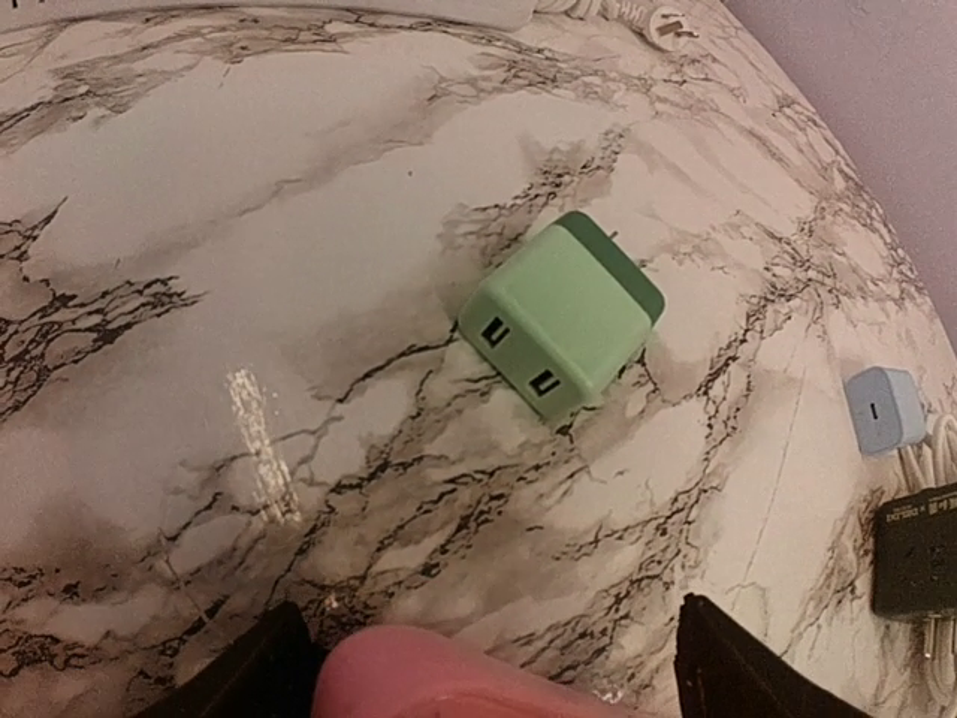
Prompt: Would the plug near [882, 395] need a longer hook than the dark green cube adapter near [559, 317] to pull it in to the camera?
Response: Yes.

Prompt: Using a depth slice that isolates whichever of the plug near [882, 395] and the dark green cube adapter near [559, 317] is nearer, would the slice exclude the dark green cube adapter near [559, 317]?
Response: No.

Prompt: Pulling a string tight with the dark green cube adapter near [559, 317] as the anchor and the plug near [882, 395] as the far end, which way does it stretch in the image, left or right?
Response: Right.

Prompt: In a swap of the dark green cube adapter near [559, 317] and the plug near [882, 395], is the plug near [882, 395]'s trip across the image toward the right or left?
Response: Left.

